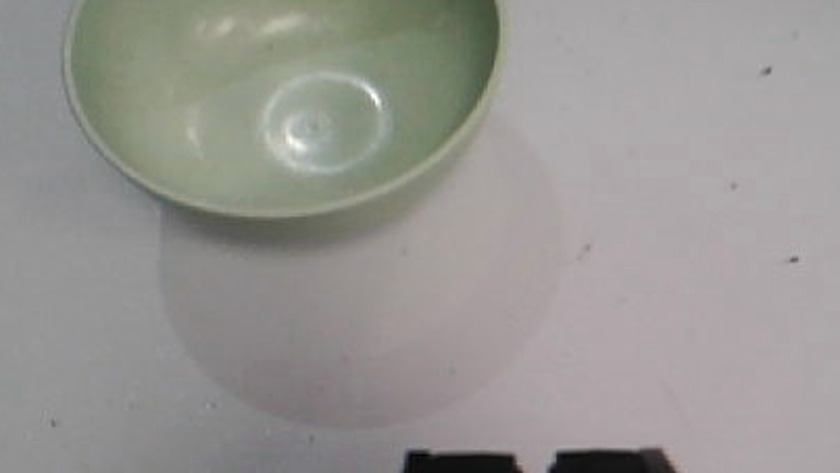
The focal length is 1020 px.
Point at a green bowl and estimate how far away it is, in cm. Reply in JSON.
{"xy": [280, 57], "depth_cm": 39.0}
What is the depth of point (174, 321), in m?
0.337
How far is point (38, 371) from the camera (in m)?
0.328
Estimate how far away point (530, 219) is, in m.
0.358
